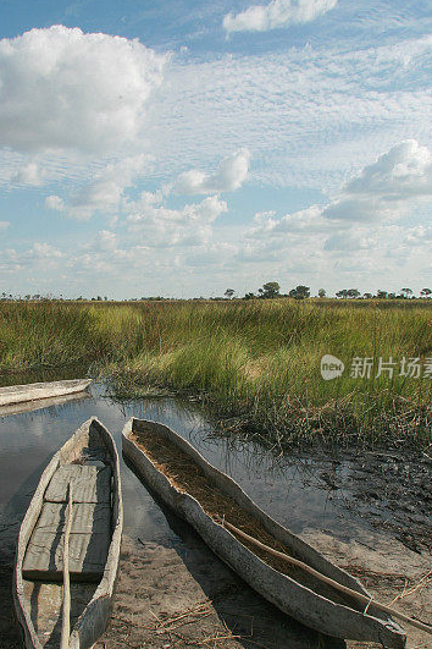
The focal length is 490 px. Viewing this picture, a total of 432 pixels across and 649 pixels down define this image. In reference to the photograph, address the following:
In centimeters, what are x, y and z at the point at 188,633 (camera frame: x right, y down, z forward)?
(-19, 215, 321)

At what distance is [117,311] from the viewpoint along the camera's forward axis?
1987 cm

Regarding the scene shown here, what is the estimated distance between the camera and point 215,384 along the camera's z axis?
425 inches

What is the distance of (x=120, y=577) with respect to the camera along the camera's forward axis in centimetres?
390

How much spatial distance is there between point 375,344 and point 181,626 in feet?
25.5

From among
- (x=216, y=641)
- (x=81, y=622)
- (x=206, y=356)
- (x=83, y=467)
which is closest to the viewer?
(x=81, y=622)

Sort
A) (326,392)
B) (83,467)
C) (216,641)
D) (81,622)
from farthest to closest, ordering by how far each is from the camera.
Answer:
(326,392), (83,467), (216,641), (81,622)

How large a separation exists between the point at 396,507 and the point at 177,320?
1077 cm

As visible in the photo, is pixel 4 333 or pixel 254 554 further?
pixel 4 333

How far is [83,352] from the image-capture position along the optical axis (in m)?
16.1

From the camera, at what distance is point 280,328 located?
14.3 m

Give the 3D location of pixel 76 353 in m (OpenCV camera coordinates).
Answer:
(-4.63, 1.01, 15.88)

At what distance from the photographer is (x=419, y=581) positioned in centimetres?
403

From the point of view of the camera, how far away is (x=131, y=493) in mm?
5876

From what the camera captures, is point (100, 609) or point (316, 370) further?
point (316, 370)

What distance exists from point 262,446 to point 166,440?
169 centimetres

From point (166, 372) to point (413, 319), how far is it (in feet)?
24.2

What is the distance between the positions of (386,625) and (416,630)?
1147 millimetres

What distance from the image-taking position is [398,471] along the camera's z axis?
6.95 m

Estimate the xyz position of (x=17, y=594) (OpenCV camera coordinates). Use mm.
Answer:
(-1246, 1701, 2867)

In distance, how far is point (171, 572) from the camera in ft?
13.2

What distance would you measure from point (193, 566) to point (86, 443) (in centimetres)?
357

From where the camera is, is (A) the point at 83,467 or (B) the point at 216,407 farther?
(B) the point at 216,407
